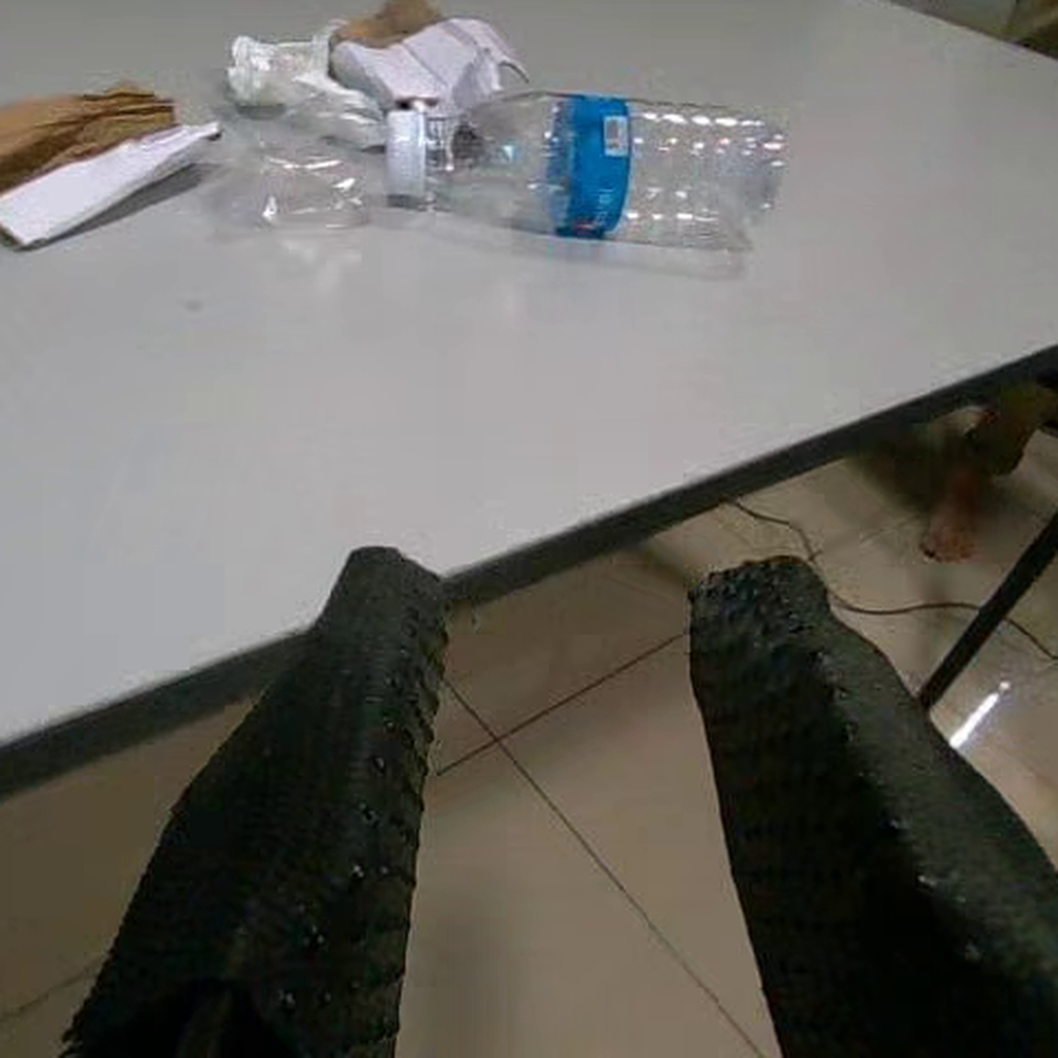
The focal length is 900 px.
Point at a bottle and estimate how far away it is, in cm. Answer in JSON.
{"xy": [578, 166], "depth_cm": 33.4}
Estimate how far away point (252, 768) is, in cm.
6.7
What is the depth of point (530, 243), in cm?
34.6
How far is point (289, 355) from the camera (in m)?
0.264
